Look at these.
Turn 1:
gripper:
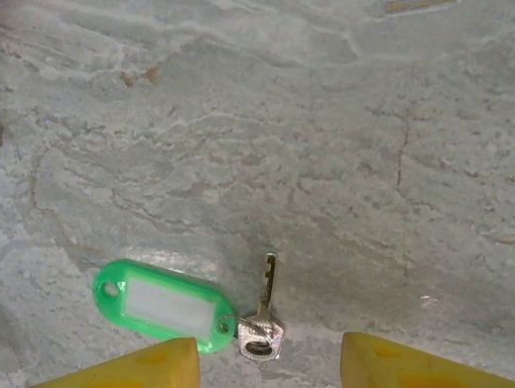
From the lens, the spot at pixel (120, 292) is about 128 millimeters away.
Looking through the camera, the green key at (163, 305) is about 125 millimeters away.
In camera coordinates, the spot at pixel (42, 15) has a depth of 117 millimeters.
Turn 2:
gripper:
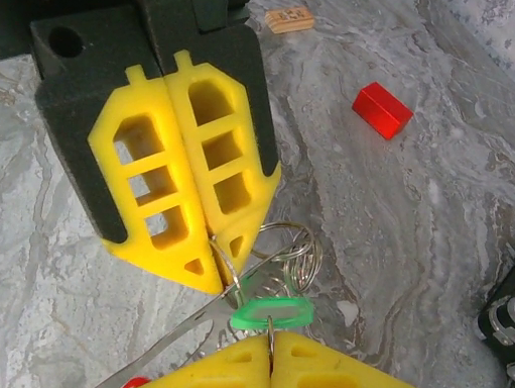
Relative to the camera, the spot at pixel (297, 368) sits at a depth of 72 millimeters.
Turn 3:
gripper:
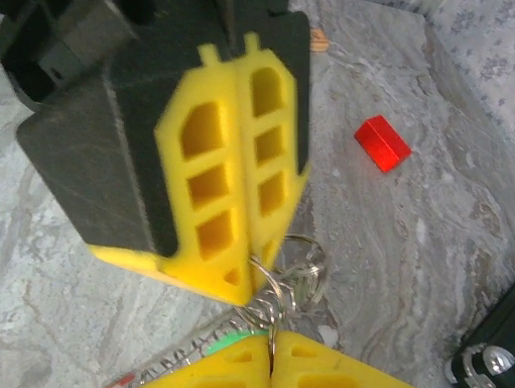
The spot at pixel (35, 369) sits 243 millimeters from the camera.
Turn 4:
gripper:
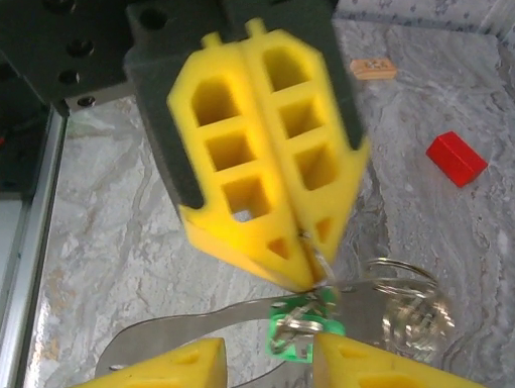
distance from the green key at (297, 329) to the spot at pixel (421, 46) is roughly 669 millimeters
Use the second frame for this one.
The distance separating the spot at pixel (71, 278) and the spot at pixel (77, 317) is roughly 31 millimeters.
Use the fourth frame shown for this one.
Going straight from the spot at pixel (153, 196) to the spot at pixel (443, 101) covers 435 millimeters.
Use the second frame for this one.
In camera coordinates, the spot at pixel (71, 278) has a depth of 298 millimeters.
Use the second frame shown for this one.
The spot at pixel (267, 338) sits 87 millimeters from the camera.
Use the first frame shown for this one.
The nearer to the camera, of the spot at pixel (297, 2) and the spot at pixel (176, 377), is the spot at pixel (176, 377).
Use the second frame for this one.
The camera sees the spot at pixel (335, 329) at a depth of 316 millimeters.
